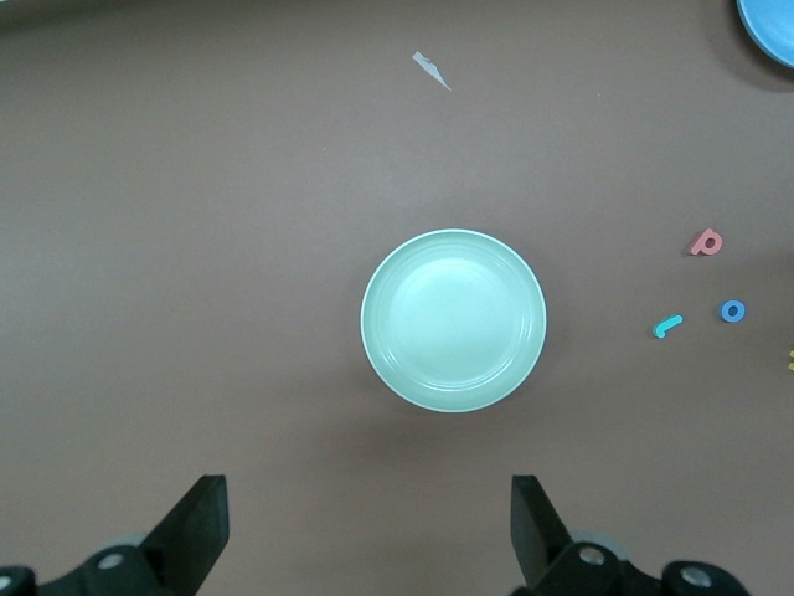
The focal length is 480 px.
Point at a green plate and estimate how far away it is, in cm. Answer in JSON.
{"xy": [453, 309], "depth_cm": 53.2}
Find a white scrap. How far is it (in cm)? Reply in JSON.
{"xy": [431, 68], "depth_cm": 51.5}
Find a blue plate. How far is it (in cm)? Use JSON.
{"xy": [762, 24], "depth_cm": 48.3}
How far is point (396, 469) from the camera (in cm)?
55.7
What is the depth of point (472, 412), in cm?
54.8
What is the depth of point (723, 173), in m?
0.515
